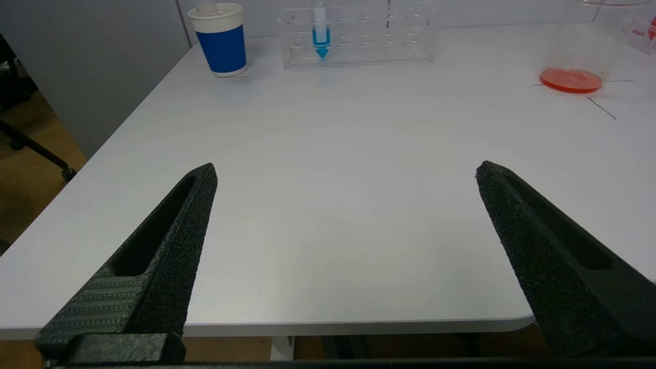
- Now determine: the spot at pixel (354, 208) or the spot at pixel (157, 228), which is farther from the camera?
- the spot at pixel (354, 208)
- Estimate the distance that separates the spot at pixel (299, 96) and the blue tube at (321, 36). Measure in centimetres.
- 12.3 cm
